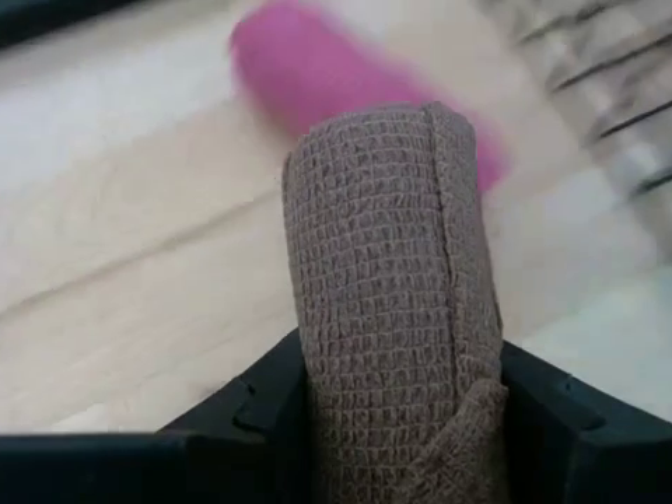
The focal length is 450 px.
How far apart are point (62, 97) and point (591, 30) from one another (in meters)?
0.24

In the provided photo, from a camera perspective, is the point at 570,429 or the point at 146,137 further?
the point at 146,137

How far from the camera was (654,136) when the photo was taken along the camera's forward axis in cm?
19.1

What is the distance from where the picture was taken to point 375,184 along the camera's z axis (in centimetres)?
8.0

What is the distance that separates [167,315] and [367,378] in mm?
115

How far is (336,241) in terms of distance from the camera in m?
0.08

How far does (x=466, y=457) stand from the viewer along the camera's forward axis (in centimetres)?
7.0

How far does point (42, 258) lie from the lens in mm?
176

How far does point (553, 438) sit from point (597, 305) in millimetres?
126

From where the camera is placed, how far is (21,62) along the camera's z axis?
0.670 ft

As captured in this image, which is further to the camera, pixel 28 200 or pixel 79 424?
pixel 28 200

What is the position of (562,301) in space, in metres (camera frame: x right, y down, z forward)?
(0.085, 0.019, 0.168)

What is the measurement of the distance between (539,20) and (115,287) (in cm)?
22.0

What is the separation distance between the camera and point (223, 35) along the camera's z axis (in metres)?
0.21

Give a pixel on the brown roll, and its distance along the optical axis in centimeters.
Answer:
[388, 280], 7.6 centimeters

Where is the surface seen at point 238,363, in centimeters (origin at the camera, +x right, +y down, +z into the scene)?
(-3.5, 4.0, 16.2)

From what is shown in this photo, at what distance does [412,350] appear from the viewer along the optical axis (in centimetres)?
7.3

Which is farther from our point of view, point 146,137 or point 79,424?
point 146,137
